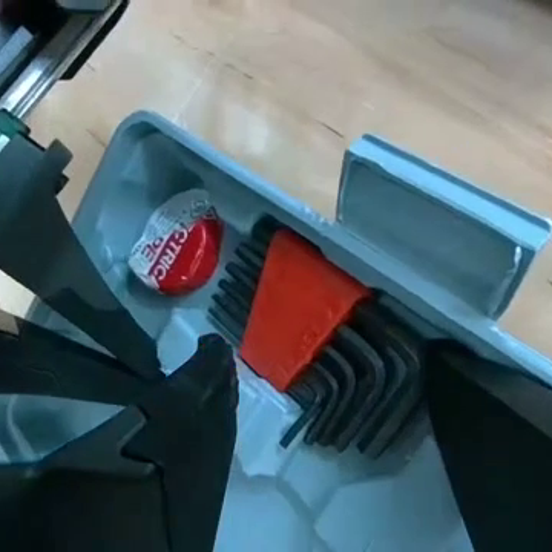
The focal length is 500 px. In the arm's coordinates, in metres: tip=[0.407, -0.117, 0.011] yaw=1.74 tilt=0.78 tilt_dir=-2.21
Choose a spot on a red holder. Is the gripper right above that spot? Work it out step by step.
Red holder: pixel (296, 313)
Where the gripper would land: (354, 362)
Error right in the picture ~ -0.014 m
Error up in the picture ~ 0.012 m
Picture right, in the arm's axes = (cos(yaw), sin(yaw)) = (cos(1.74), sin(1.74)) = (-0.168, 0.986)
Picture up, in the arm's axes = (-sin(yaw), cos(yaw)) = (-0.986, -0.168)
Move = error right * picture right + error up * picture up = -0.014 * (-0.168, 0.986) + 0.012 * (-0.986, -0.168) = (-0.009, -0.016) m
Target = tip + move = (0.407, -0.117) + (-0.009, -0.016) = (0.398, -0.133) m
Length of the move = sqrt((-0.009)**2 + (-0.016)**2) = 0.018 m
Lined up (within 0.02 m)? 0.018 < 0.02, so yes
